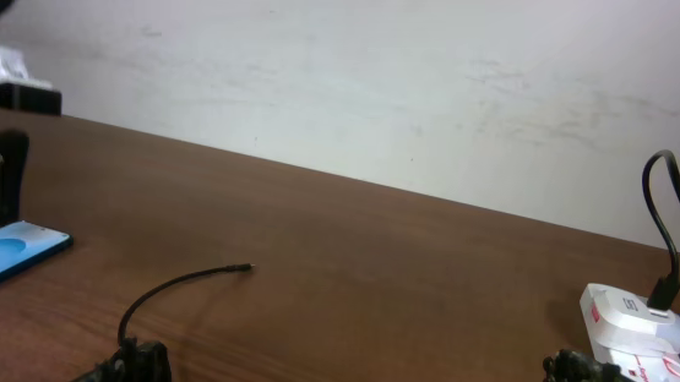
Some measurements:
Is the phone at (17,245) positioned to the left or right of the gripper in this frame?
Left
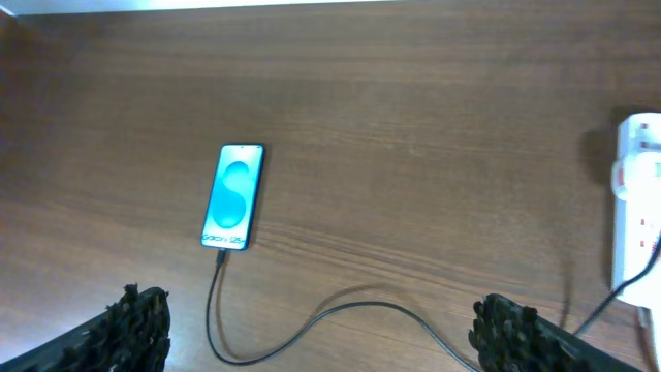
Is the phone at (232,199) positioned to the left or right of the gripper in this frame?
Left
